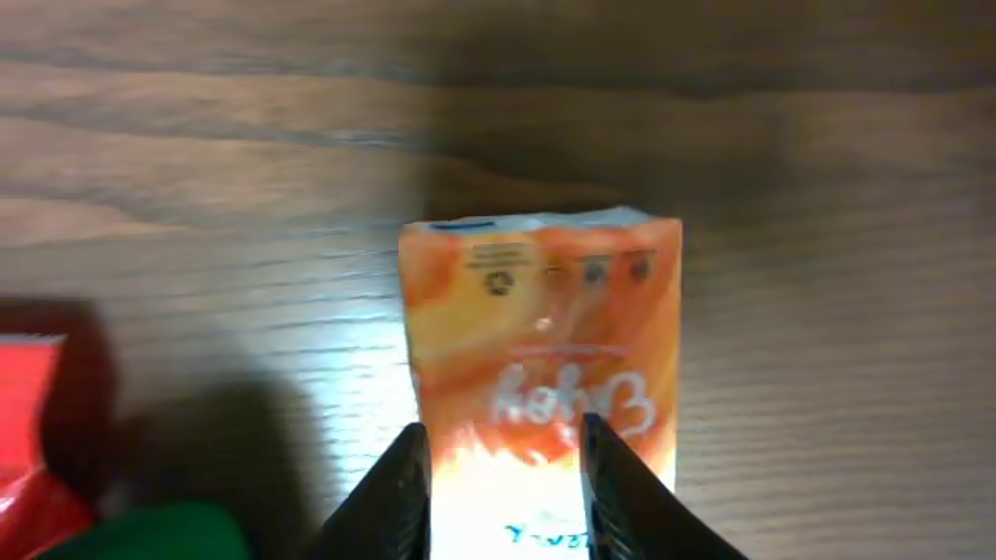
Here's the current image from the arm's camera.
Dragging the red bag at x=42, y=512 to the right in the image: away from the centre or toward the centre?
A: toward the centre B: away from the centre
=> A: toward the centre
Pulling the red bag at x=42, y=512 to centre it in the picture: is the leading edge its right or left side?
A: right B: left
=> A: right
